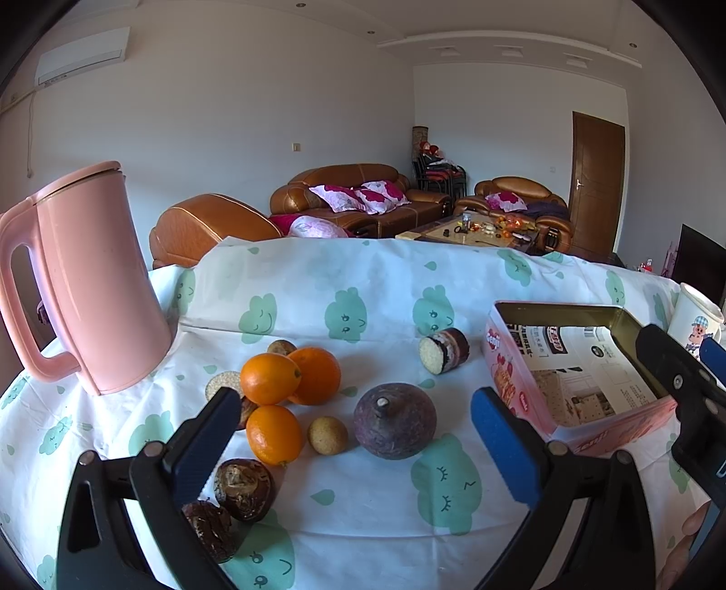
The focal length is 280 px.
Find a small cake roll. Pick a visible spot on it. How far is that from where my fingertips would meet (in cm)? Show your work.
Where the fingertips would meet: pixel (354, 382), depth ≈ 13.1 cm
Small cake roll: pixel (445, 350), depth ≈ 20.7 cm
Ahead = object depth - fingertip depth = 20.7 - 13.1 = 7.6 cm
Right of the fingertips ≈ 7.1 cm
Down from the fingertips ≈ -0.4 cm
Distance = √(ahead² + right² + down²) = √(7.6² + 7.1² + (-0.4)²) = 10.4 cm
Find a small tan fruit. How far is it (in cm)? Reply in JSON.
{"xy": [328, 435], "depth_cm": 15.5}
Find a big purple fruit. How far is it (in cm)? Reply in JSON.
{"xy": [395, 420], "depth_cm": 14.0}
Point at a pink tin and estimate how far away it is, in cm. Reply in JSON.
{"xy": [586, 363], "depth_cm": 20.7}
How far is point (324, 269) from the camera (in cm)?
30.6
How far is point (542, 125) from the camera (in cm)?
264.9
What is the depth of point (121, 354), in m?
0.20
